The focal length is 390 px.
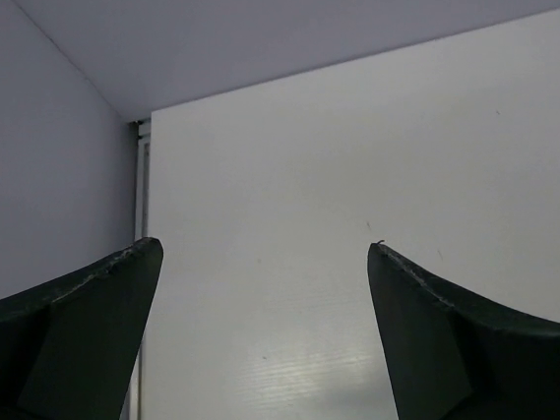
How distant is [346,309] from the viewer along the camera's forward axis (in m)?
0.440

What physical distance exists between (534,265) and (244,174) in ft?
1.198

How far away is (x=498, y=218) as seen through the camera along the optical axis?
443mm

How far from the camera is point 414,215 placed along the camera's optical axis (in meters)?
0.466

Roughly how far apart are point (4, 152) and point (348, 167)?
1.304ft

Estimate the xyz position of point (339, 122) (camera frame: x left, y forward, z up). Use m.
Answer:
(-0.083, 0.543, 0.123)

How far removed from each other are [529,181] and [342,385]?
1.046 feet

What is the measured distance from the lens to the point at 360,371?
0.411m

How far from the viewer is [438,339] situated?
8.4 centimetres

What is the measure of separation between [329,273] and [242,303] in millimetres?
110

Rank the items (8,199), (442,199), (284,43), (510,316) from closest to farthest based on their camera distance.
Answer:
(510,316) < (8,199) < (442,199) < (284,43)

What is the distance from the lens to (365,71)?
570 mm

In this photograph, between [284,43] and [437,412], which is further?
[284,43]

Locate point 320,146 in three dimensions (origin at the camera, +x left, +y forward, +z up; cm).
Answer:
(-5.6, 53.4, 8.8)

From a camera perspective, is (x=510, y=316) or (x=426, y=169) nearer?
(x=510, y=316)

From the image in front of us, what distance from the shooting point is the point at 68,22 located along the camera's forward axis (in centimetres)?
48.9

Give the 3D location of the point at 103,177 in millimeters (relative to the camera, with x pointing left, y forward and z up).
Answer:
(260, 566, 48)

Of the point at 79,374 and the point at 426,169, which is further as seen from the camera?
the point at 426,169

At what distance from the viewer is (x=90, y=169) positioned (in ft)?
1.769

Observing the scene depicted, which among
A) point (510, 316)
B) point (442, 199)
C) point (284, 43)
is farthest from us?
point (284, 43)

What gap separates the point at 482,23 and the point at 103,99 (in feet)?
1.914

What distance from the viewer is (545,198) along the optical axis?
441 millimetres

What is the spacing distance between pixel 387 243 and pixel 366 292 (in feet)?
0.210
